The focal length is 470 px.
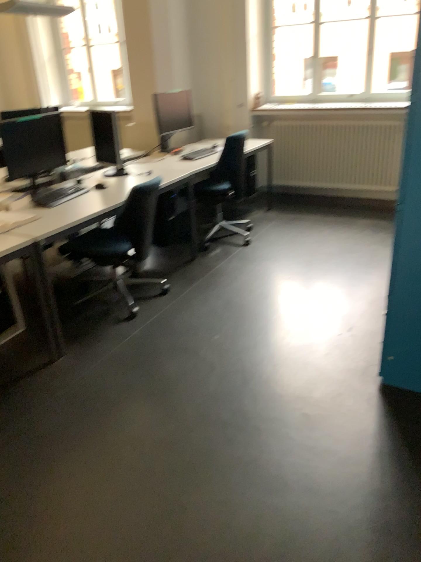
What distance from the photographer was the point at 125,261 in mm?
3111

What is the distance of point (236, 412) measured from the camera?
2.14 m

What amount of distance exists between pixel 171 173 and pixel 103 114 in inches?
27.6

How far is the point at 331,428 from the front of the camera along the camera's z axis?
2029 millimetres

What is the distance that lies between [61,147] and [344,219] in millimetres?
2663

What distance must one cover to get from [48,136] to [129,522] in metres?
2.38

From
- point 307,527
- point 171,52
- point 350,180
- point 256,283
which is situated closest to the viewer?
point 307,527

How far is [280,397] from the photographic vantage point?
2.23 meters

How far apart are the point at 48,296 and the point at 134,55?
3.02m

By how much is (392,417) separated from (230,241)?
7.67 ft

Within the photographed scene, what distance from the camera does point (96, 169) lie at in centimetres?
342

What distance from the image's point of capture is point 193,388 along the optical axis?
2.32 m

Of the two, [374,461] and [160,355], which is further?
[160,355]

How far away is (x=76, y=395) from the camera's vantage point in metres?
2.32

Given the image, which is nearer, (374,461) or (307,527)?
(307,527)

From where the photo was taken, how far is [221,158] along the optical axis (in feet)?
13.2

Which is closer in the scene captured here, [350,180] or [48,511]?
[48,511]

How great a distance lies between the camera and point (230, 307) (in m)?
3.07

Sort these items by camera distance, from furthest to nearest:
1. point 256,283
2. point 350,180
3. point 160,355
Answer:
point 350,180 → point 256,283 → point 160,355

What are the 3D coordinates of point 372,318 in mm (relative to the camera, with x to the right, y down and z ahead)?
(992, 264, 2846)

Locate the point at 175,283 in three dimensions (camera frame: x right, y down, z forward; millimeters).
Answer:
(-251, 61, 3443)

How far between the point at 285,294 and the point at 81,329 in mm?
1360

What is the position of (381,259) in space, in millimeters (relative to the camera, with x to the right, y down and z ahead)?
(1322, -121, 3598)
